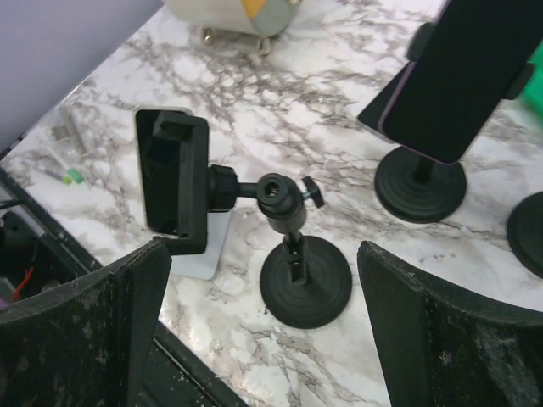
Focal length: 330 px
Prompt: Compute the depth of pixel (250,231) in camera coordinates. Tell me briefly.
Response: Approximately 45.4 cm.

Prompt: Give the depth of pixel (321,368) relative to the camera. Tell me briefly.
Response: Somewhere near 36.7 cm.

Prompt: In this picture, how far from the camera is pixel (474,387)? Tell me briefly.
Response: 6.4 cm.

Prompt: camera to pixel (54,222) distance pls
Tell me briefly.
Response: 53.2 cm, roughly.

Prompt: Pixel (392,202) is how far from the camera? Tell me briefly.
Response: 41.9 cm or so.

Prompt: Which is at a greater distance from the camera, pixel (351,142) or pixel (32,105)? Tell me briefly.
Response: Pixel (32,105) sits farther back.

Prompt: What is the direct line distance between pixel (250,231) and pixel (392,202)? Tell me briefly.
Response: They're about 18.9 cm apart.

Prompt: Distance between pixel (32,105) and pixel (351,142) please
Tell me briefly.
Response: Looks like 64.2 cm.

